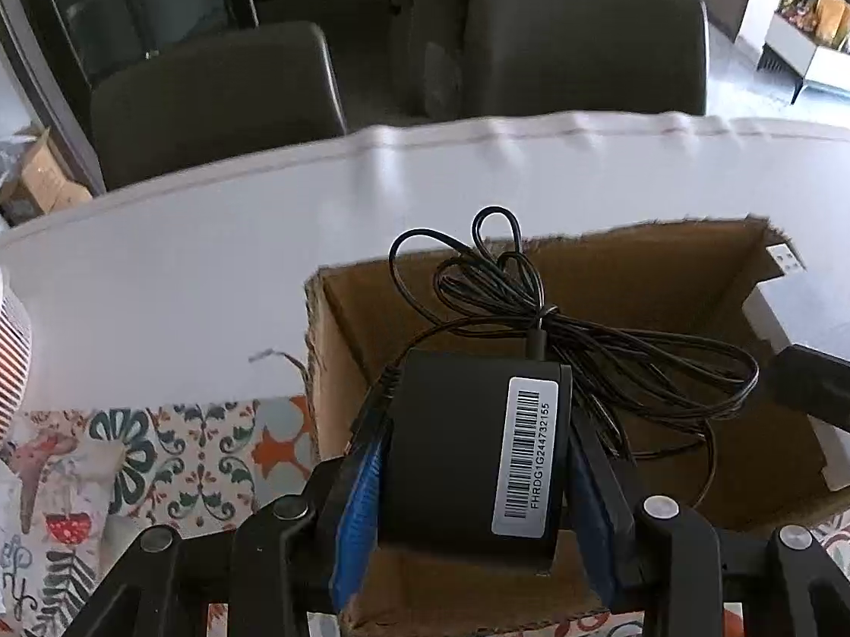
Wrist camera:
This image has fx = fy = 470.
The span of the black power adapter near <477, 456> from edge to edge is four centimetres.
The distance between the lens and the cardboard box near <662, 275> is twenty-two centimetres.
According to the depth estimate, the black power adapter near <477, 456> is ten centimetres from the camera.
